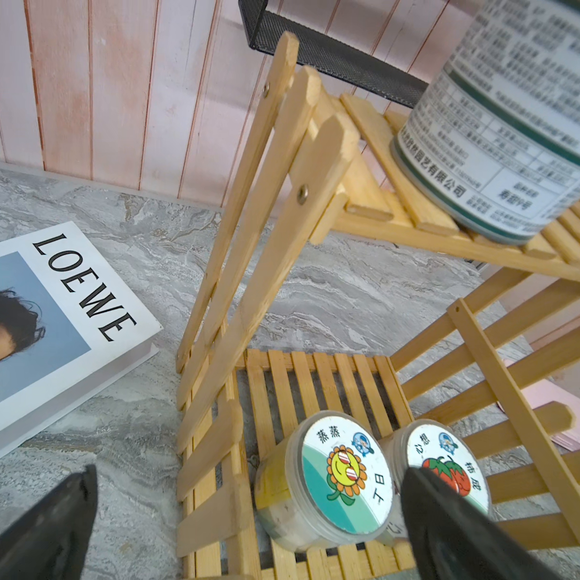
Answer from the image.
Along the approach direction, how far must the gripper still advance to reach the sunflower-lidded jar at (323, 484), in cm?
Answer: 8.1
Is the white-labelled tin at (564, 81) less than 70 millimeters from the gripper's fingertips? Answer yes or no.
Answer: no
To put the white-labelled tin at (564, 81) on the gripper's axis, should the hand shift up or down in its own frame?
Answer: up
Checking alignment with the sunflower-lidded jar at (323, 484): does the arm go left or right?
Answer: right
